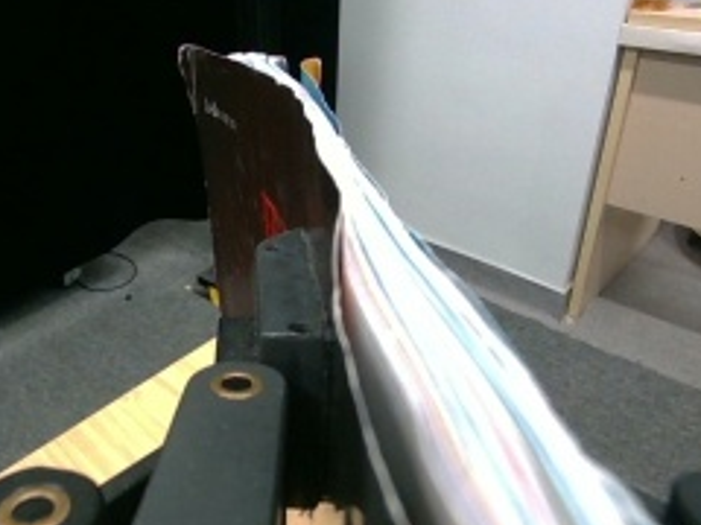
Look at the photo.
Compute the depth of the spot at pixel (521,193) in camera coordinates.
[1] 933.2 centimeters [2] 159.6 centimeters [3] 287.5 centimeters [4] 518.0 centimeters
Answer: [2] 159.6 centimeters
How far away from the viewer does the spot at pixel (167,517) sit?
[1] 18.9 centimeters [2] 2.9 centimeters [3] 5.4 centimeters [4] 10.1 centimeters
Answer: [3] 5.4 centimeters
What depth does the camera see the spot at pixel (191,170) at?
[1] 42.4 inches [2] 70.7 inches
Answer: [2] 70.7 inches
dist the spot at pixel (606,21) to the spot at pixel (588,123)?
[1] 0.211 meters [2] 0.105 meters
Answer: [1] 0.211 meters
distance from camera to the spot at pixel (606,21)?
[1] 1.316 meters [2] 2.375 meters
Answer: [1] 1.316 meters
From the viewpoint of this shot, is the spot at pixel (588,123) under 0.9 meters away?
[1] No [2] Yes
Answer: [1] No
